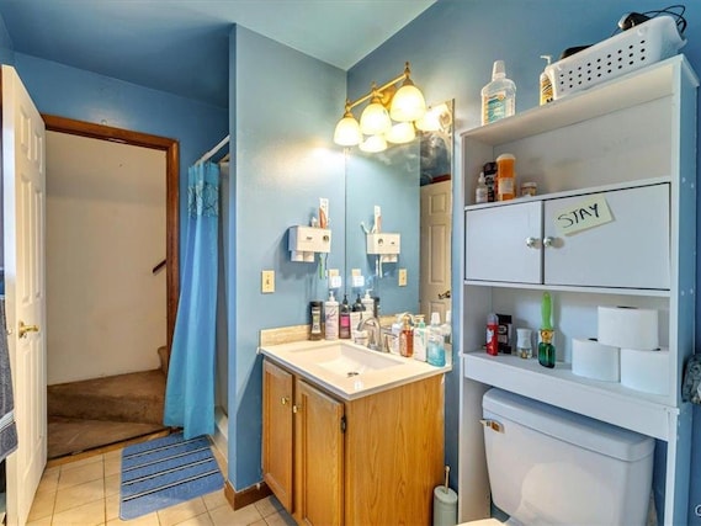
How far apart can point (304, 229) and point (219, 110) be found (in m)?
1.58

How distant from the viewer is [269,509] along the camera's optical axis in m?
1.75

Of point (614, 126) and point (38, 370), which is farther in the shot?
point (38, 370)

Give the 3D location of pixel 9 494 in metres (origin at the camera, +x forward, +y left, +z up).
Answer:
(1.43, 1.42, -0.97)

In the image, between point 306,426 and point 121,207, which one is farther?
point 121,207

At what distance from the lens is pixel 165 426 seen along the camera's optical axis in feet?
8.14

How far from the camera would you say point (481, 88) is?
1443 millimetres

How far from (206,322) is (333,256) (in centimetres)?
102

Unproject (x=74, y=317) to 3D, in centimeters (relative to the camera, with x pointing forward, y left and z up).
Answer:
(300, 241, -47)

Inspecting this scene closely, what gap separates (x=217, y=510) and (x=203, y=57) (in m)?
2.49

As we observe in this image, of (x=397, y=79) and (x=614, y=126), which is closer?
(x=614, y=126)

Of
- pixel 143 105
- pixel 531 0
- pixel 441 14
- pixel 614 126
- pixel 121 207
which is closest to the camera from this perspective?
pixel 614 126

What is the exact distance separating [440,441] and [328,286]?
988 millimetres

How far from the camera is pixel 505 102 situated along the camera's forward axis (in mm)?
1206

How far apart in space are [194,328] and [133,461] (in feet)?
2.80

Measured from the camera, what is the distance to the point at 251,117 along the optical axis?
179 cm

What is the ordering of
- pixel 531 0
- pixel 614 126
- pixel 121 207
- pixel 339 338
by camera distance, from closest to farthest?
pixel 614 126 < pixel 531 0 < pixel 339 338 < pixel 121 207

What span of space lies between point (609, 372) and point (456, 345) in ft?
1.98

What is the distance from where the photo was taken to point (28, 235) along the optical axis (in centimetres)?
164

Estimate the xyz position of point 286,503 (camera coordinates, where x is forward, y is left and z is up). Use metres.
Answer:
(1.55, 0.29, -1.07)

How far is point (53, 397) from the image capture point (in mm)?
2671

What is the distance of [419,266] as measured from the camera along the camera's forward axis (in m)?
1.71

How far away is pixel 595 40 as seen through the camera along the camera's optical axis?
1121 mm
